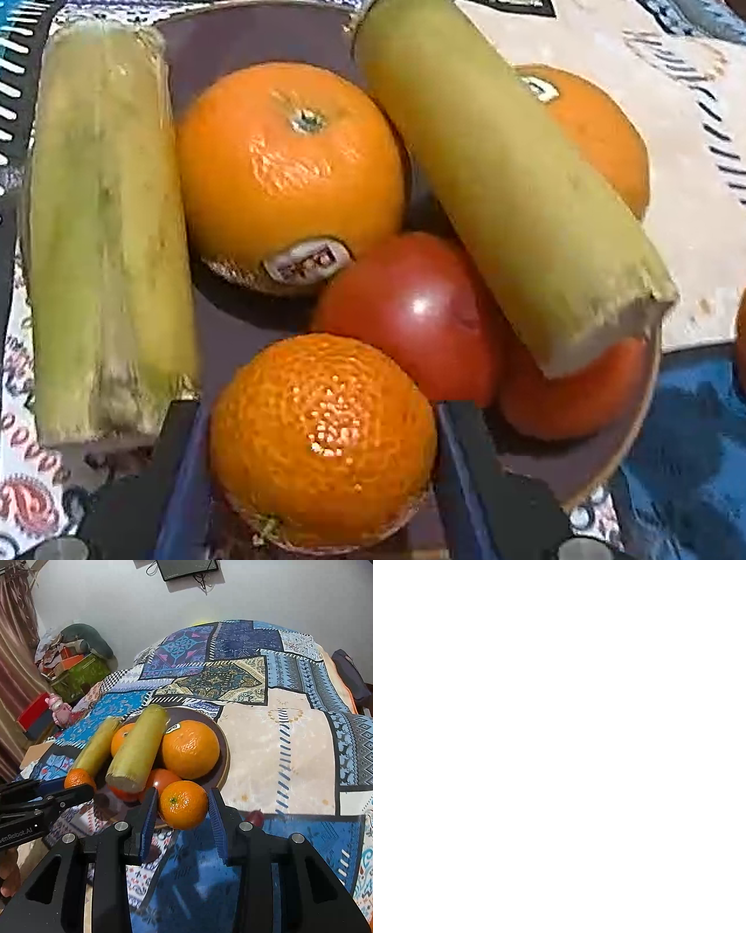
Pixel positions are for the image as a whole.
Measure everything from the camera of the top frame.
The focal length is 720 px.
the mandarin at [323, 443] breadth - 36 mm
the brown plate at [572, 478] depth from viewpoint - 174 mm
camera-to-mandarin at [323, 443] distance - 103 mm
